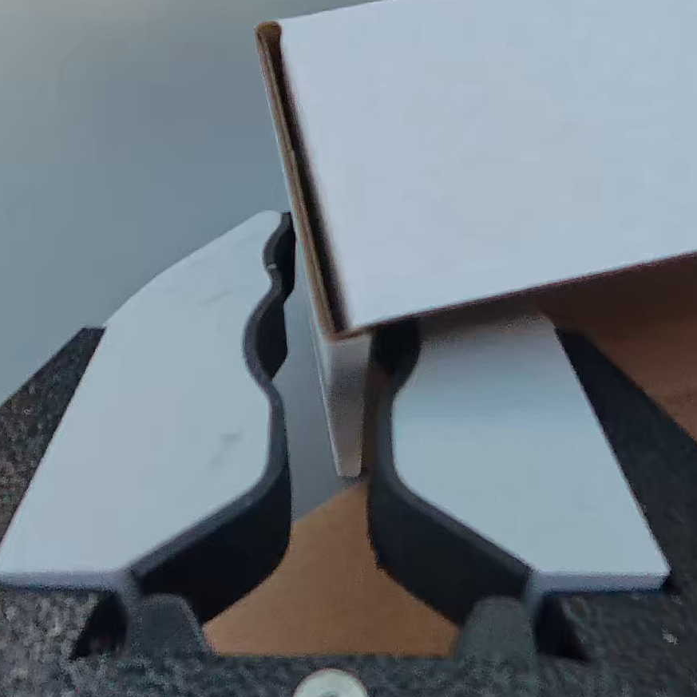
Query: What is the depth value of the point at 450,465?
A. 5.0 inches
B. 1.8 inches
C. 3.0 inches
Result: C. 3.0 inches
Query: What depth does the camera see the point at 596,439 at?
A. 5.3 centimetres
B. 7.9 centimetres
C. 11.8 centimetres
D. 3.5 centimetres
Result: B. 7.9 centimetres
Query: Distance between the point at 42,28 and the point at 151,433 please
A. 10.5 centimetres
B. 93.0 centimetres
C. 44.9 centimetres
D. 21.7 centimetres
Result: D. 21.7 centimetres
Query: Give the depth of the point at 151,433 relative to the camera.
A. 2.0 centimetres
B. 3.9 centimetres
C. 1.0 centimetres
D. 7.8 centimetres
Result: D. 7.8 centimetres
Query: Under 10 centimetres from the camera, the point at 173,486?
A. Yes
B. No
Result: A. Yes
